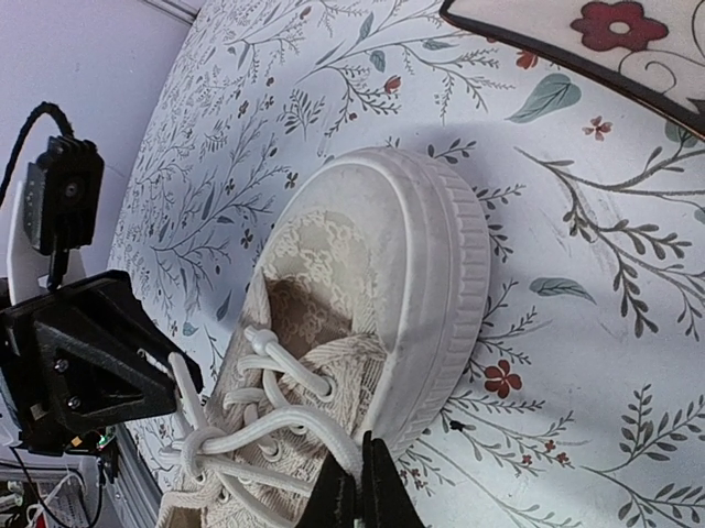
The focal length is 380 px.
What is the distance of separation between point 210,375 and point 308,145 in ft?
0.587

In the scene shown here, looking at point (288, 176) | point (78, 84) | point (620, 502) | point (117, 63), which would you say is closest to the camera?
point (620, 502)

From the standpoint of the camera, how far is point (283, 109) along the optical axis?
0.861ft

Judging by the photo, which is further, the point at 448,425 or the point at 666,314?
the point at 448,425

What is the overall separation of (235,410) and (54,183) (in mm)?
127

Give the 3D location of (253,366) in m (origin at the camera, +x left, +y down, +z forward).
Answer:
(0.037, 0.039, 0.132)

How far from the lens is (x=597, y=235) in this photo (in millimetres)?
112

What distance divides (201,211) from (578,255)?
30.1 cm

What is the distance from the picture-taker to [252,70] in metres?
0.320

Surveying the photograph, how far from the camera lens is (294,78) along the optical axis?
263 mm

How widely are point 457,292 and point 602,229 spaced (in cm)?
5.8

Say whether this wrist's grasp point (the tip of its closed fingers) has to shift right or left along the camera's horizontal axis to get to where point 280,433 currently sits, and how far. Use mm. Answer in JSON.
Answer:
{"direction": "left", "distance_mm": 26}

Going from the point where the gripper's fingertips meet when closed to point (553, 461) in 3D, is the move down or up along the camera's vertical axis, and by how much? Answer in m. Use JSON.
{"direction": "down", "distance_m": 0.017}

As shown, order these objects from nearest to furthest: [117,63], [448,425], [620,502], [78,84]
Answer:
1. [620,502]
2. [448,425]
3. [78,84]
4. [117,63]

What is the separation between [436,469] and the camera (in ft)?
0.439

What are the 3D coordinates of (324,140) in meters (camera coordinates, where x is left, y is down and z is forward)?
(0.018, -0.075, 0.221)

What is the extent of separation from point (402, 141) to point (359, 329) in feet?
0.348

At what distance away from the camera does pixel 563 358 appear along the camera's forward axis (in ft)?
0.370

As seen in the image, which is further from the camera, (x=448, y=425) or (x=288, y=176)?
(x=288, y=176)

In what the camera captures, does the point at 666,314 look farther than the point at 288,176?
No

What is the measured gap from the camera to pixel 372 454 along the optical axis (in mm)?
81

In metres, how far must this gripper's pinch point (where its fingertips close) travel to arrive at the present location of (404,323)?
0.040

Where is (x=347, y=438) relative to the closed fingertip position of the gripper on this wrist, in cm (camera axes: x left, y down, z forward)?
(0.3, -1.0, -1.0)

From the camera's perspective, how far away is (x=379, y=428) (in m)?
0.113

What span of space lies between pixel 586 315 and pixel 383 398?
7.4 cm

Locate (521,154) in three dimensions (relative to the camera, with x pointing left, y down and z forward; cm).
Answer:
(-6.7, -4.3, 13.7)

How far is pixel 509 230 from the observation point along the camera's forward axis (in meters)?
0.136
